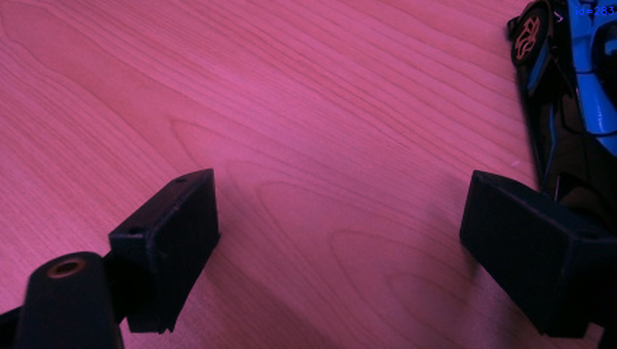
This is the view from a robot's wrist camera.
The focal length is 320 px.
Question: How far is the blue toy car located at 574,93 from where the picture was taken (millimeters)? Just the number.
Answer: 101

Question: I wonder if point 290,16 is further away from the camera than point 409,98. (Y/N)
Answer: Y

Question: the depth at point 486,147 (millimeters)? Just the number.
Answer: 117

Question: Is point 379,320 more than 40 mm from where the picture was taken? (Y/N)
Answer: Y

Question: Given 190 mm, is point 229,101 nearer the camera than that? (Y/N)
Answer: Y

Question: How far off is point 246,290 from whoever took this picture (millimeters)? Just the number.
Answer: 94

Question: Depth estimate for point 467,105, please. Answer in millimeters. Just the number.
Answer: 126

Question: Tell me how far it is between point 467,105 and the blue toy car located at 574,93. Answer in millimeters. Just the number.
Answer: 33

